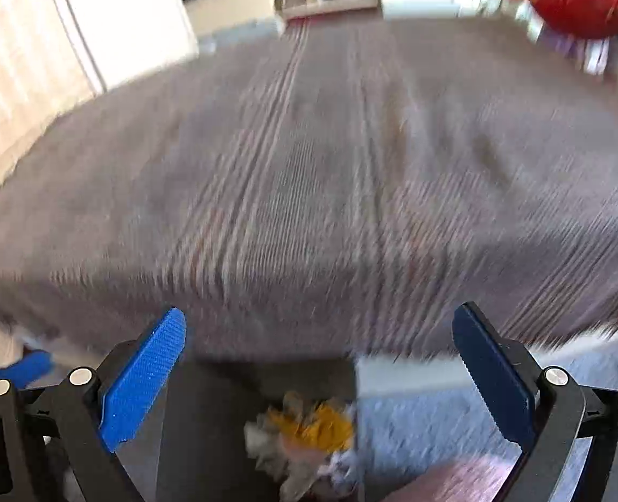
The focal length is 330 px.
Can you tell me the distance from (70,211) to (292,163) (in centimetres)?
23.3

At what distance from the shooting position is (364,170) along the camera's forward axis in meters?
0.205

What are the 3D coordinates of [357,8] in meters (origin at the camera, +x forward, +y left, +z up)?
(1.279, -0.230, 1.163)

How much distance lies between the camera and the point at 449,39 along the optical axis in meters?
0.344

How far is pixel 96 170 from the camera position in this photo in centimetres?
30.9

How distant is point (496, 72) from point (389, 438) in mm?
488

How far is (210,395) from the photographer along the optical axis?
0.313 meters

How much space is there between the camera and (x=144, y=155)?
0.295 metres

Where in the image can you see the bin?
(209, 444)

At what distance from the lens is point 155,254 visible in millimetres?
199

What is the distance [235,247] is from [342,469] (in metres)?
0.334

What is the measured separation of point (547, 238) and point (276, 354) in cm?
21.6

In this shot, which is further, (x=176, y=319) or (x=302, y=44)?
(x=302, y=44)

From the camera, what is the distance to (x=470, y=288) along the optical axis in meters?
0.176

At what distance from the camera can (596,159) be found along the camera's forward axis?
0.163 metres

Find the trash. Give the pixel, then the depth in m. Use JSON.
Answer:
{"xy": [311, 438], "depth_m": 0.378}

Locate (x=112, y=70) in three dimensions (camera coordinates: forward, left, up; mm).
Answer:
(707, 559, 488)

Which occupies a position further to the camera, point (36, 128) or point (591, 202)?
point (36, 128)

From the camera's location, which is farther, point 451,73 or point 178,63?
point 178,63
